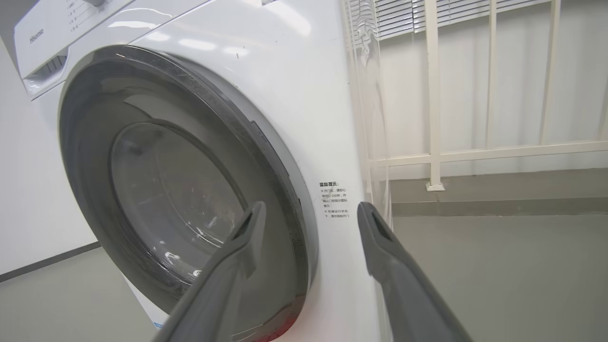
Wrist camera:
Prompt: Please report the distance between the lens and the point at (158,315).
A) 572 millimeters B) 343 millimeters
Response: A) 572 millimeters

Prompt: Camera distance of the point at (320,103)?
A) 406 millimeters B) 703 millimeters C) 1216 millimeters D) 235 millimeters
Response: D) 235 millimeters

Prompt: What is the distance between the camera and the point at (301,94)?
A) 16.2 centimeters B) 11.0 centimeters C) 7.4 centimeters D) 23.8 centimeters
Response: D) 23.8 centimeters

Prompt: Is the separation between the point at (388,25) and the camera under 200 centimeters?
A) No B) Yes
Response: B) Yes

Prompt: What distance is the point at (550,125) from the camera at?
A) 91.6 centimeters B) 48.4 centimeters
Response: A) 91.6 centimeters

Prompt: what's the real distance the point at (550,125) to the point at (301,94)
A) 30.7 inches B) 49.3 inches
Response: B) 49.3 inches

